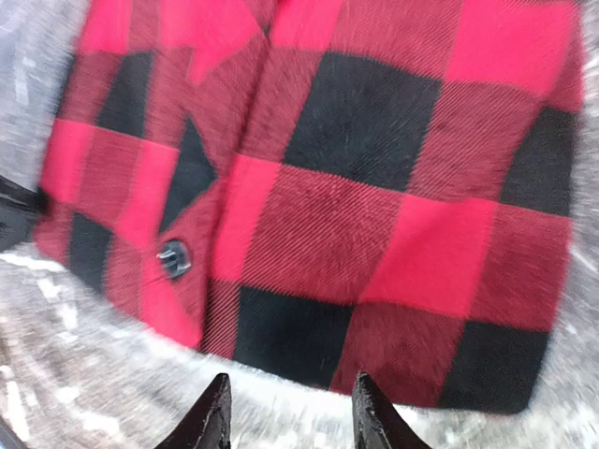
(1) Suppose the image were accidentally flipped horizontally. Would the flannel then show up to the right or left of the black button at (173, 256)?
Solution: Left
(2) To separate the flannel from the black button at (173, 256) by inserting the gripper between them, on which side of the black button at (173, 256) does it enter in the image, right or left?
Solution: Right
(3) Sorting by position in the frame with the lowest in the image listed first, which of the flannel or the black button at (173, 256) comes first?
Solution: The black button
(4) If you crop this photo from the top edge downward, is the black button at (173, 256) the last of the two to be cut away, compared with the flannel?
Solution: Yes
